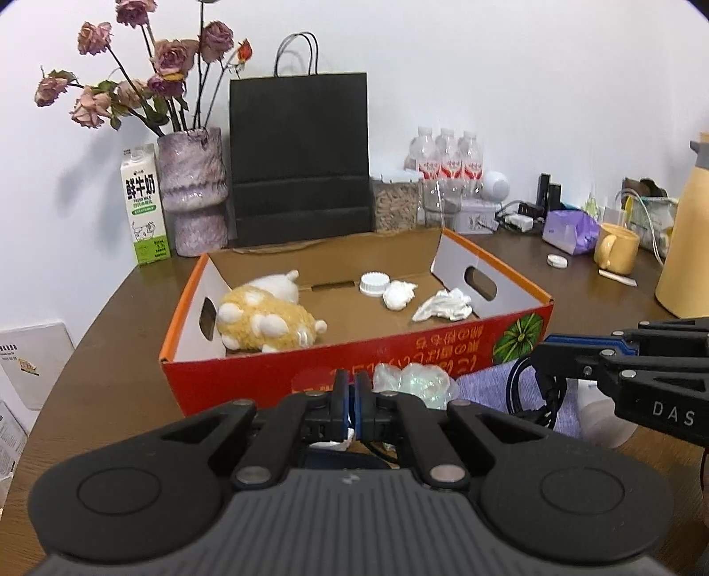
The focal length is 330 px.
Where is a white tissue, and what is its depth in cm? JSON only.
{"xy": [399, 293], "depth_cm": 40.0}
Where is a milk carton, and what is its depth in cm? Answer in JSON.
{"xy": [138, 173], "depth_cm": 50.8}
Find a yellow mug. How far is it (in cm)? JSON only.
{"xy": [616, 248], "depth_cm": 48.9}
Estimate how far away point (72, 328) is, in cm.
69.1
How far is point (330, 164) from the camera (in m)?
0.58
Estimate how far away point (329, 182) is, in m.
0.60
